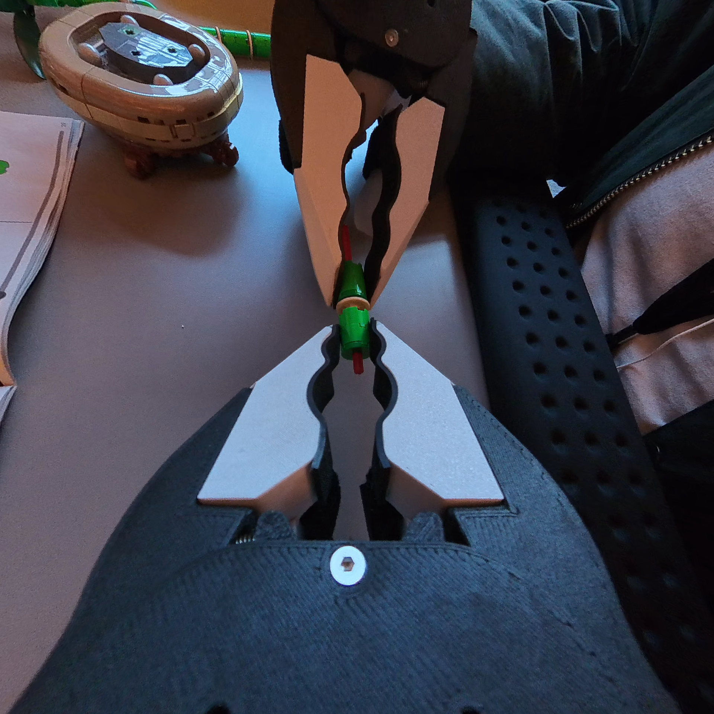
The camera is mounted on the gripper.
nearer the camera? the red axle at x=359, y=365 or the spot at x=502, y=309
The red axle at x=359, y=365 is closer to the camera.

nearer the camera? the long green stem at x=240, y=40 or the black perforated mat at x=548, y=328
The black perforated mat is closer to the camera.

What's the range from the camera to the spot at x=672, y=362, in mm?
About 197 millimeters.

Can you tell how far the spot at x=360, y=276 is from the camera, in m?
The spot at x=360, y=276 sits about 0.159 meters away.

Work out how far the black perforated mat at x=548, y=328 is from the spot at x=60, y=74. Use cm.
Just about 31.8 centimeters.

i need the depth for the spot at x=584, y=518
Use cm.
I'd say 16.0 centimeters.

